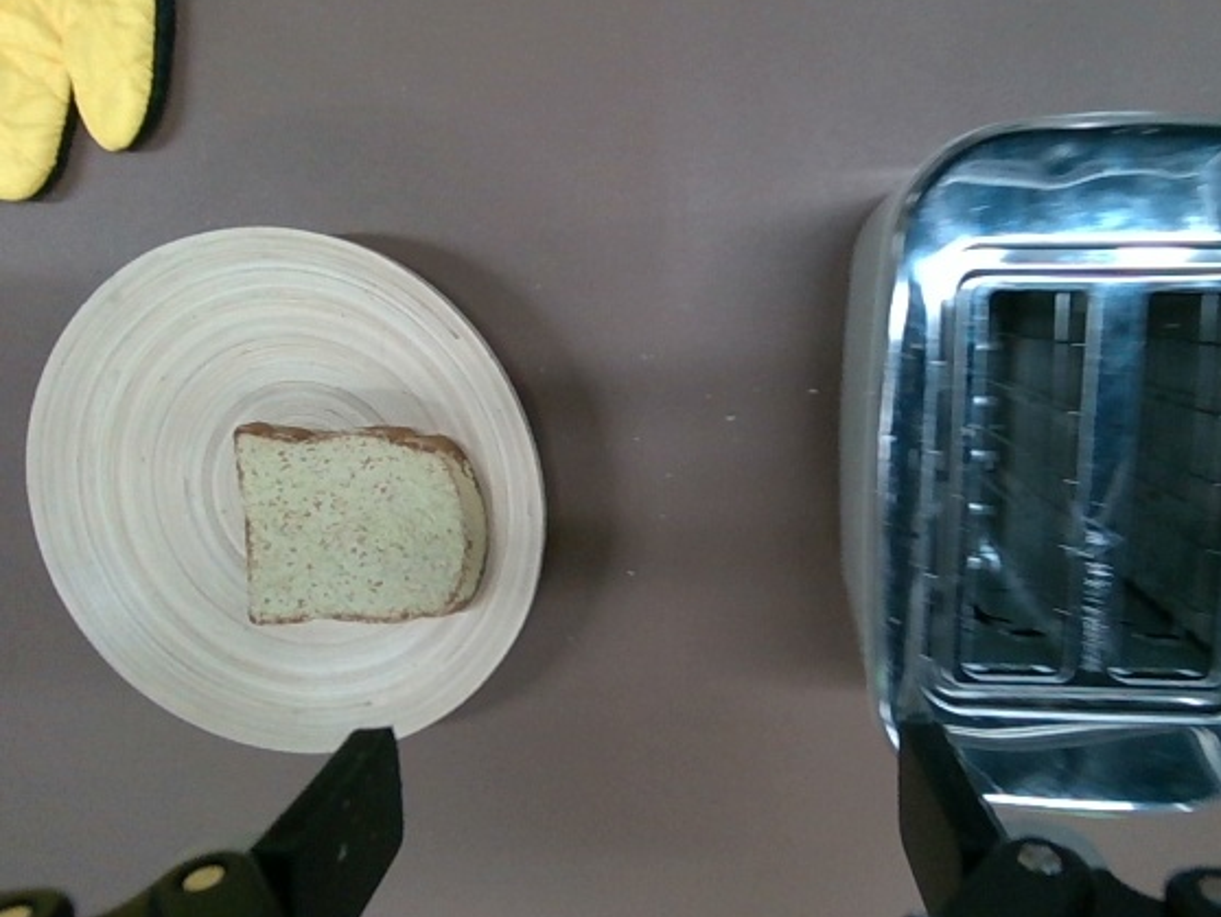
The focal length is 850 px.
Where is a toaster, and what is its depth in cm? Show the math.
Position in the image: (1095, 449)
Edge pixels: (1057, 807), (1115, 117)
Apparent size = √((1115 − 1057)² + (807 − 117)²) = 692 px
Physical size ≈ 24.3 cm
Depth = focal length × physical size ÷ apparent size = 850 × 24.3 ÷ 692 = 29.8 cm
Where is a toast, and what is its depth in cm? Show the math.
Position in the image: (351, 528)
Edge pixels: (361, 432), (361, 620)
Apparent size = 620 − 432 = 188 px
Physical size ≈ 10.8 cm
Depth = focal length × physical size ÷ apparent size = 850 × 10.8 ÷ 188 = 48.8 cm
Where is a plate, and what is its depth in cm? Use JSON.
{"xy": [154, 583], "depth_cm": 50.2}
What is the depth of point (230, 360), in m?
0.48
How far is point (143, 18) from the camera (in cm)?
45.2
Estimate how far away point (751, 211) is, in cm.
46.0
